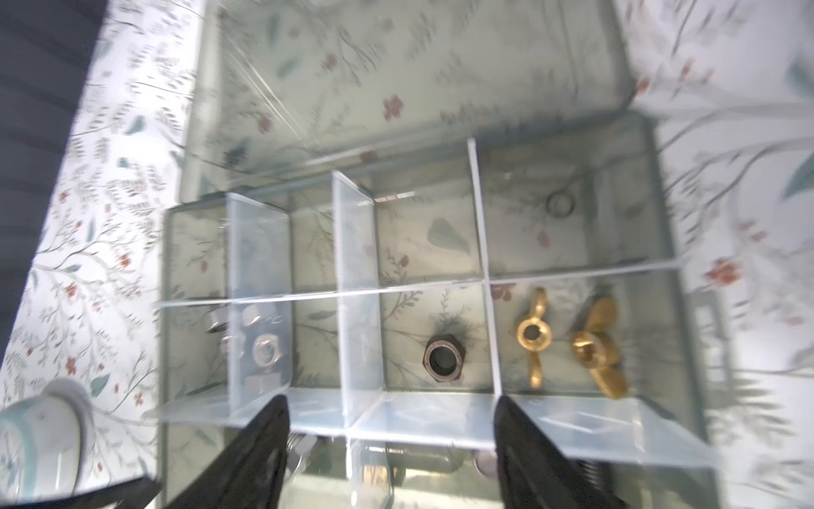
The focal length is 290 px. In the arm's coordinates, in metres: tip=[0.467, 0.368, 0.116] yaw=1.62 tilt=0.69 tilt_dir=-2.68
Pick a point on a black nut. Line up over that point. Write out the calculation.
Black nut: at (445, 352)
Going straight down, the gripper lands at: (440, 358)
Offset right in the image ≈ 0.003 m
Offset up in the image ≈ 0.004 m
Image right, in the arm's axes = (cos(yaw), sin(yaw)) = (cos(1.62), sin(1.62)) = (-0.049, 0.999)
Image up, in the arm's axes = (-sin(yaw), cos(yaw)) = (-0.999, -0.049)
Move = offset right * image right + offset up * image up = 0.003 * (-0.049, 0.999) + 0.004 * (-0.999, -0.049) = (-0.004, 0.003) m
Target = tip + move = (0.467, 0.368) + (-0.004, 0.003) = (0.463, 0.371) m
Length of the move = sqrt((-0.004)^2 + 0.003^2) = 0.005 m
Lined up to begin with (within 0.02 m)? 0.005 < 0.02, so yes
